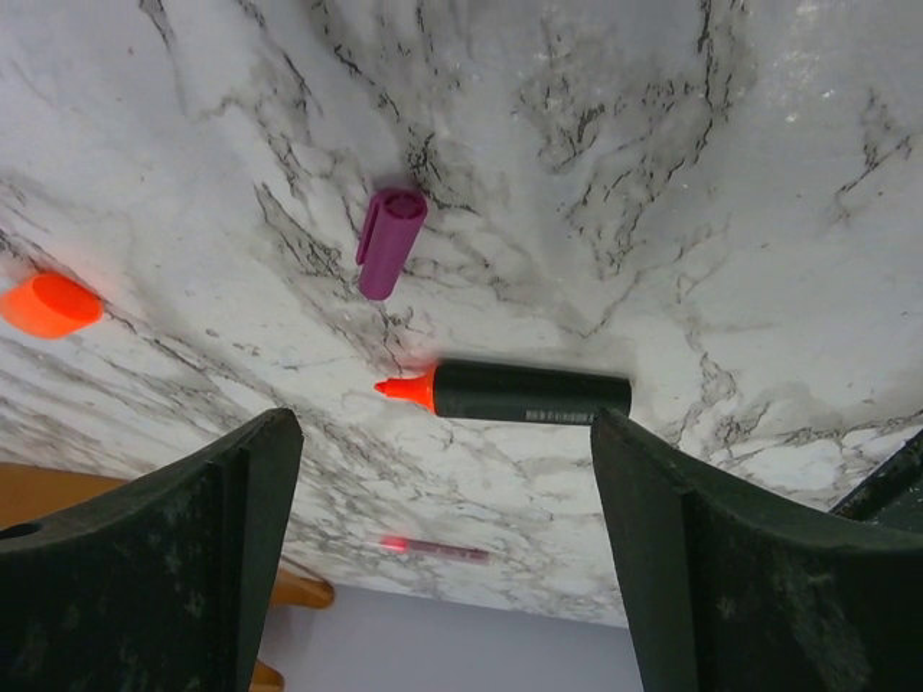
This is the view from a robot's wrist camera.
is the orange cap at (x=49, y=306) farther from the camera than the magenta-purple cap at (x=395, y=215) or closer? one word please Answer: farther
The magenta-purple cap at (x=395, y=215) stays where it is. Does the orange cap at (x=49, y=306) need to be moved left or right to reach it? Answer: right
